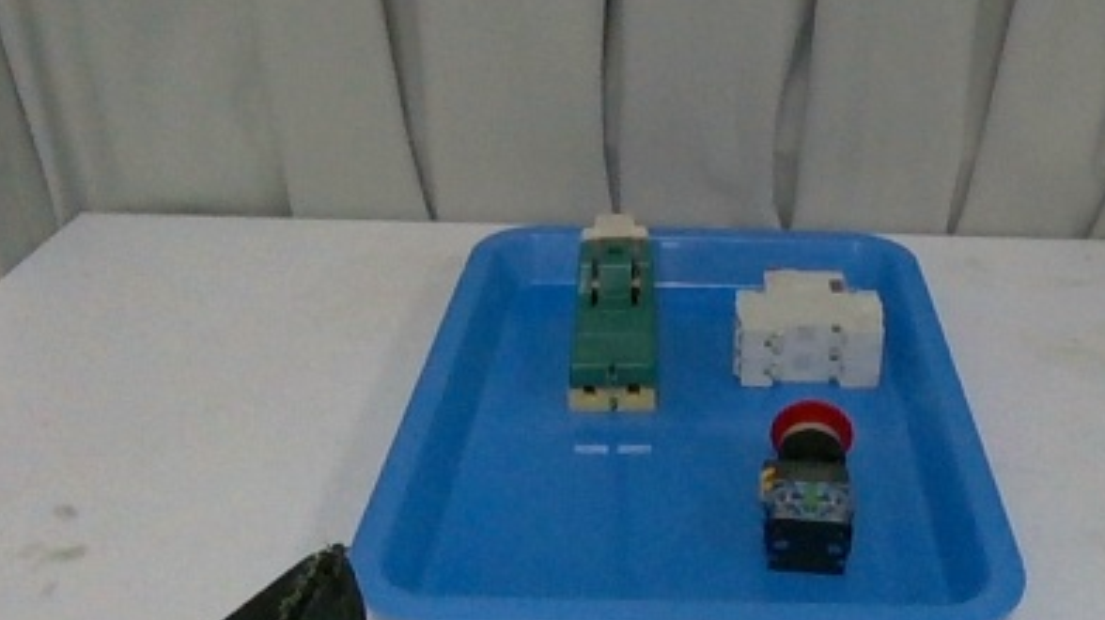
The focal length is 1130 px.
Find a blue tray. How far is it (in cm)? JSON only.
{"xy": [520, 514], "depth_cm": 50.6}
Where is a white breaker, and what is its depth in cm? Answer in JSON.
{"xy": [810, 325], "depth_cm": 58.0}
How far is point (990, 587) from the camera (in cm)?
42.8
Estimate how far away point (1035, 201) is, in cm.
73.6
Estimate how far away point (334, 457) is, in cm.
53.8
